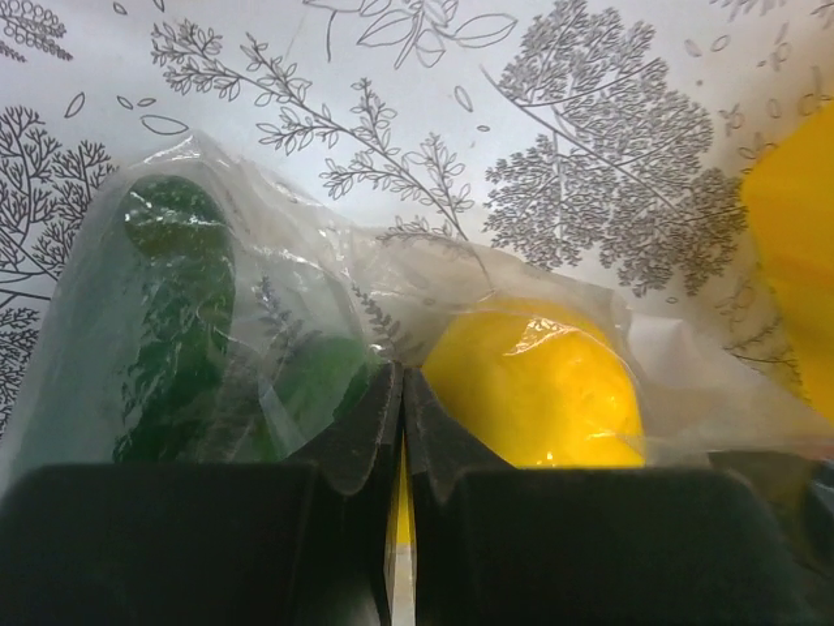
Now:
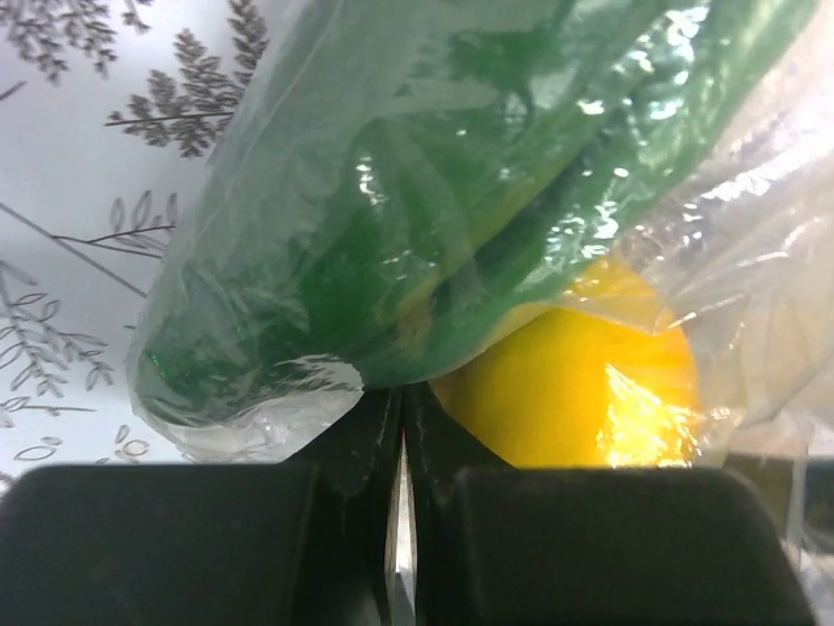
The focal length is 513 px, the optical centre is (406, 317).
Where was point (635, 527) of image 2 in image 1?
on the gripper
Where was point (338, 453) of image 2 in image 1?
on the gripper
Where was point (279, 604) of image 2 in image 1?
on the gripper
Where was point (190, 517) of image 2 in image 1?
on the gripper
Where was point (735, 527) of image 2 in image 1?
on the gripper
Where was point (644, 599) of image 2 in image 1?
on the gripper
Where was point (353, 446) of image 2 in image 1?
on the gripper
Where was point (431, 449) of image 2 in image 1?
on the gripper
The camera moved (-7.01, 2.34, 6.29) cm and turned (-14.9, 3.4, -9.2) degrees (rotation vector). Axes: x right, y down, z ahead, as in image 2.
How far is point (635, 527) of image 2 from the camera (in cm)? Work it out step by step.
Same point in image 1: it moves with the camera, so can't triangulate
Depth ≈ 3.1 cm
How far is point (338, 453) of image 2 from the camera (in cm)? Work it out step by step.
Same point in image 1: it moves with the camera, so can't triangulate
Depth ≈ 8.3 cm
